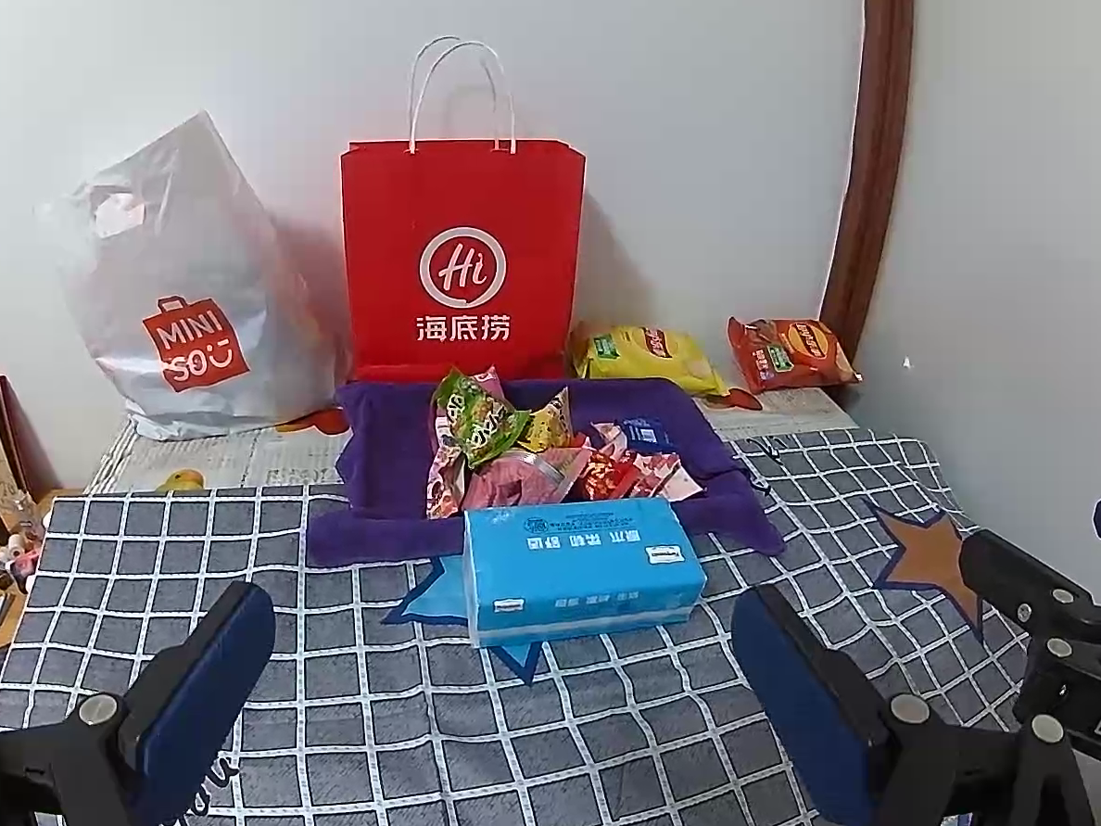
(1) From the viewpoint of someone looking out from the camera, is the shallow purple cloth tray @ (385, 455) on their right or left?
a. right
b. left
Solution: b
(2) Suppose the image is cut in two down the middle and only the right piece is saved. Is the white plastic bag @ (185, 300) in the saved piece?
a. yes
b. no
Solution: b
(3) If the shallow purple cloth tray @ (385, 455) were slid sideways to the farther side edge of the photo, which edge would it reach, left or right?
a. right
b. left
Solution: a
